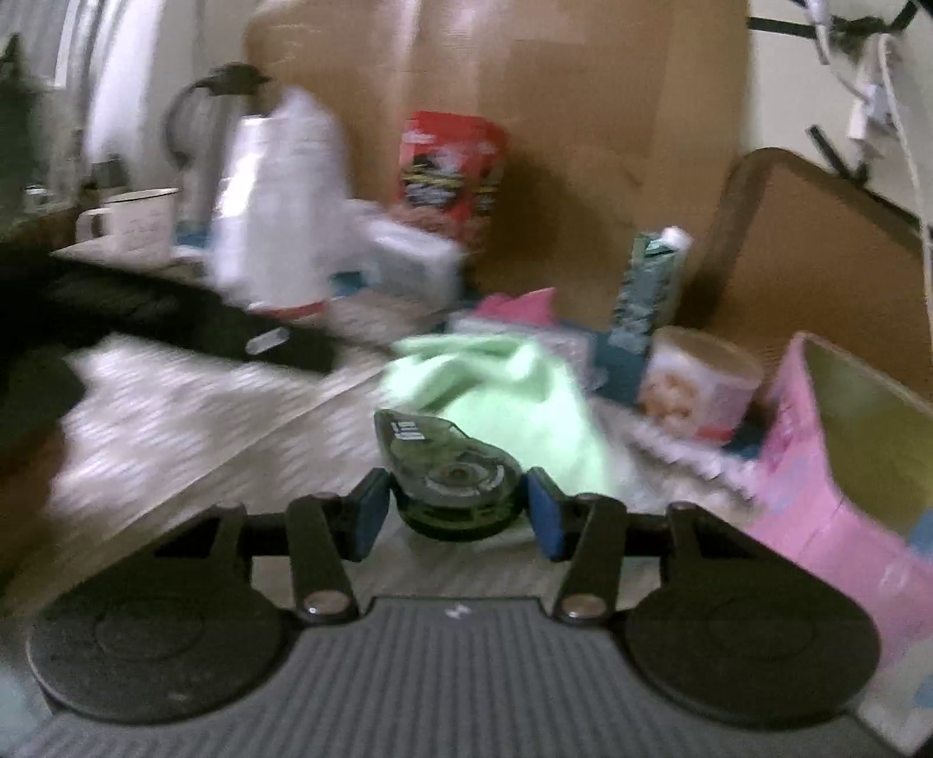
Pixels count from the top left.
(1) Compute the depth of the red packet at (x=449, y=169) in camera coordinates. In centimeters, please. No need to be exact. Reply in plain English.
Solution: The z-distance from the camera to the red packet at (x=449, y=169) is 39cm.
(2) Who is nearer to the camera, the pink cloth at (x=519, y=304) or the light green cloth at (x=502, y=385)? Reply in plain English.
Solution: Comparing how far the pink cloth at (x=519, y=304) and the light green cloth at (x=502, y=385) are from the camera, the nearer is the light green cloth.
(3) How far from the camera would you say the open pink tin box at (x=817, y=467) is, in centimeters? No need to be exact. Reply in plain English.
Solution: The open pink tin box at (x=817, y=467) has a depth from the camera of 12cm.
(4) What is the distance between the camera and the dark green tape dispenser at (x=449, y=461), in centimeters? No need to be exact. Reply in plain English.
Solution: Along the camera's viewing axis, the dark green tape dispenser at (x=449, y=461) is 13cm out.
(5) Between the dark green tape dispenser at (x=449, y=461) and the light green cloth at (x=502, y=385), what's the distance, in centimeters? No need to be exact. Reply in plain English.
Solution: The 3D distance between the dark green tape dispenser at (x=449, y=461) and the light green cloth at (x=502, y=385) comes to 10cm.
